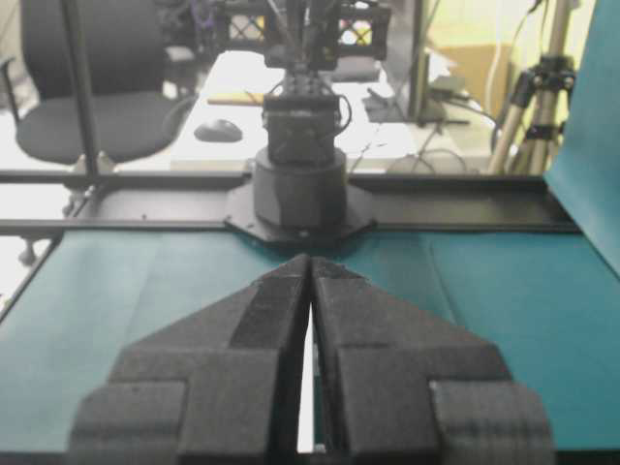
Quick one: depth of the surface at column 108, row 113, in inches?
75.7 inches
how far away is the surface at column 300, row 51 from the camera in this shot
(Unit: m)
0.695 meters
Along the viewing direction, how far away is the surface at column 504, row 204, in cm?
88.3 centimeters
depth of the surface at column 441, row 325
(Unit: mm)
98 millimeters
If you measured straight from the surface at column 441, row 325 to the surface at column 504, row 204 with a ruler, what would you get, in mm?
828 millimeters
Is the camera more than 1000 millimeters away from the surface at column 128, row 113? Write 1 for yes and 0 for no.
1
